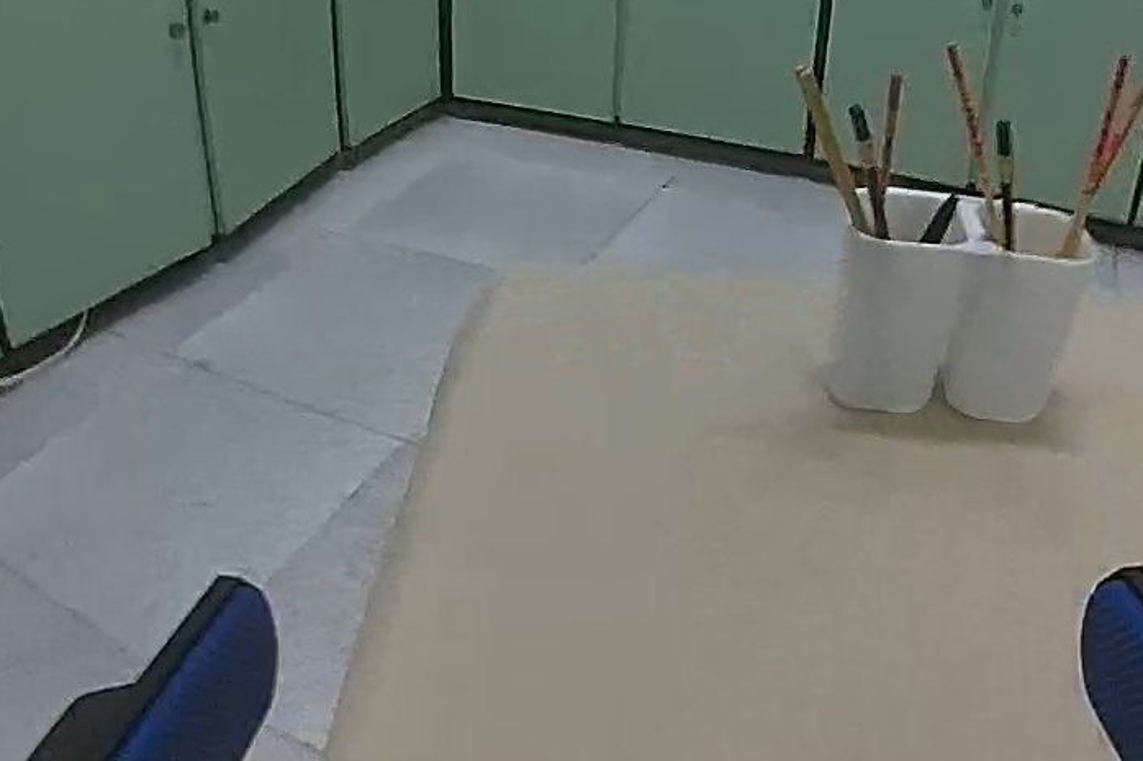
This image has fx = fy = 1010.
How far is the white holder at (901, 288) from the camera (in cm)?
63.0
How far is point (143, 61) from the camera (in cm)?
147.9
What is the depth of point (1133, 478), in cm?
57.3
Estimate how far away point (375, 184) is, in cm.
212.1
